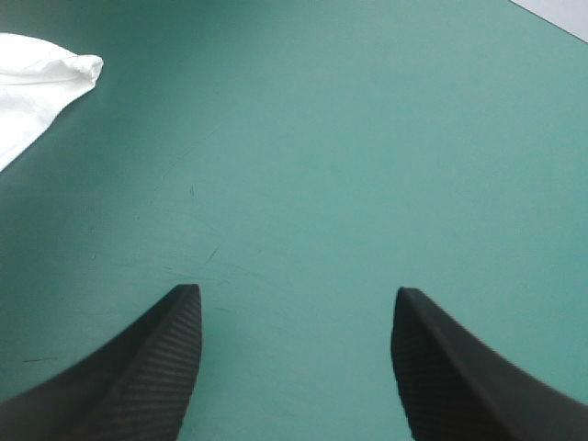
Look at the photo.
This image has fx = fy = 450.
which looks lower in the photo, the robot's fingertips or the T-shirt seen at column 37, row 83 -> the robot's fingertips
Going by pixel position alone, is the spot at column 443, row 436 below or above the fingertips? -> below
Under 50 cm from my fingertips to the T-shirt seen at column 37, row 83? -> yes
